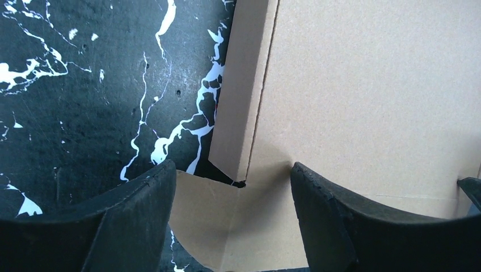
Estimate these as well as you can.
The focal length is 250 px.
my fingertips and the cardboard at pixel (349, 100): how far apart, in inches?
3.5
